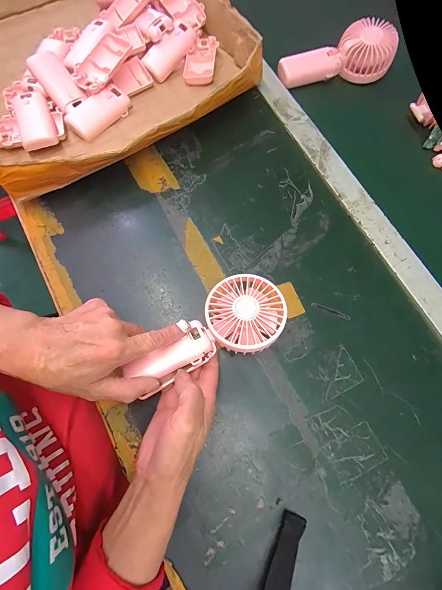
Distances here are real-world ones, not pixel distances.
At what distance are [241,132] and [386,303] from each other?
317mm

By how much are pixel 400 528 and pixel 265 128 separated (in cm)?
52.7

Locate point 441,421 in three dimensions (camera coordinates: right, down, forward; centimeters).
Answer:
(25.6, 14.7, 32.5)

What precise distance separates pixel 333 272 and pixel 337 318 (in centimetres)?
6.1

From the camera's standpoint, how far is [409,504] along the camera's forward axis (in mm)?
299

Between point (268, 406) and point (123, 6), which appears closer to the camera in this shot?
point (268, 406)

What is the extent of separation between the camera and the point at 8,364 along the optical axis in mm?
226

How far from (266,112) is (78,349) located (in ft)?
1.393

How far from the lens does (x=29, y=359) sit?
22.6 cm

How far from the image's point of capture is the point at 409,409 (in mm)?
327

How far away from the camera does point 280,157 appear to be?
0.413m

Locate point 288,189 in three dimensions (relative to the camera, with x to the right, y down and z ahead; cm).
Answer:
(9.6, -15.1, 40.0)

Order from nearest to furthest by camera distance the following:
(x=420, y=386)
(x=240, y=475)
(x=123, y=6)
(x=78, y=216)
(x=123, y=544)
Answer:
(x=123, y=544)
(x=240, y=475)
(x=420, y=386)
(x=78, y=216)
(x=123, y=6)

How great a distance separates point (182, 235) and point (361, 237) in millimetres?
243

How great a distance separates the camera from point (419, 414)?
0.326 metres

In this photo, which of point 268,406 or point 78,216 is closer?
point 268,406

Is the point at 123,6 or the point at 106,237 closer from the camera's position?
the point at 106,237

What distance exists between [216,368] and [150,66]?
1.507 ft

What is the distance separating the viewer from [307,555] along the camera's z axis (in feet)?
0.935

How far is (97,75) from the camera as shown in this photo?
1.285 ft

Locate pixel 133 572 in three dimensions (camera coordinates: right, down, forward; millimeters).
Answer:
(-72, 228, 230)

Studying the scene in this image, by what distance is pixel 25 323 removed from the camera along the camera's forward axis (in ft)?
0.788

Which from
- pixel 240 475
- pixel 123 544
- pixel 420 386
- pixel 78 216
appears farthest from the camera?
pixel 78 216
